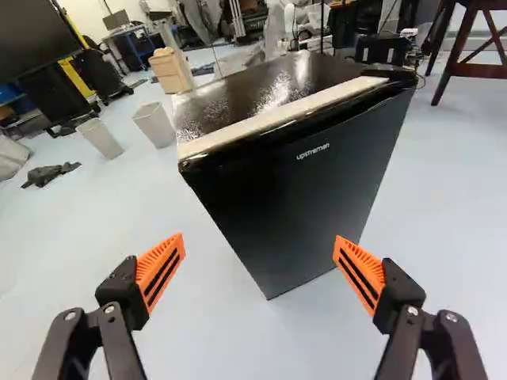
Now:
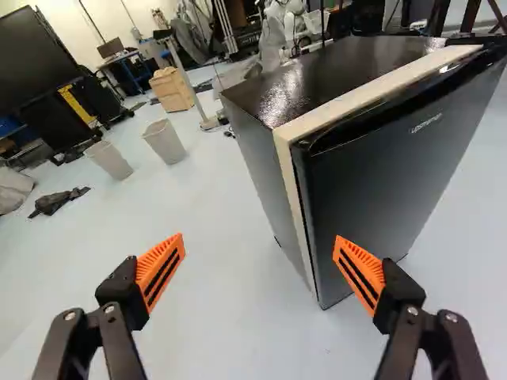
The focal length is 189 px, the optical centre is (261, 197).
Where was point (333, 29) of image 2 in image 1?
[335, 24]
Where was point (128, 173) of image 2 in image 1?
[118, 153]
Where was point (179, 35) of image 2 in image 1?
[187, 11]
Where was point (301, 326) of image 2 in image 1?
[244, 312]
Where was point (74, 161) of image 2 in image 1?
[69, 134]
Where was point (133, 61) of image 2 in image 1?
[138, 35]
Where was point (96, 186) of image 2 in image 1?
[86, 163]
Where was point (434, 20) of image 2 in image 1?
[436, 24]
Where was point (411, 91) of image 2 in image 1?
[296, 123]
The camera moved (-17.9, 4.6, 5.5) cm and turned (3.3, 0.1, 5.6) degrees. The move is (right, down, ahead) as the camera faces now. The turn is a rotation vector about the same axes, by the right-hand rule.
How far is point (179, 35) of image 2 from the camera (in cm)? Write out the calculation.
Same point in image 1: (187, 11)
Lens distortion: too large to triangulate
Estimated depth ~ 562.3 cm
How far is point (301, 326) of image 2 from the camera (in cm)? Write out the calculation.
Same point in image 1: (244, 312)
Lens distortion: small
Without the rotation = (244, 312) rotated by (-3.3, -0.1, -5.6) degrees = (255, 329)
Parallax in x = 255 - 301 = -46 px
Pixels from centre = 255 - 261 = -6 px
Depth = (focal length * move right - pixels from centre * move ahead) / parallax = (189 * (-17.9) - (-6) * 5.5) / (-46) = (-3383.1 - (-33)) / (-46) = -3350.1 / (-46) = 72.8 cm
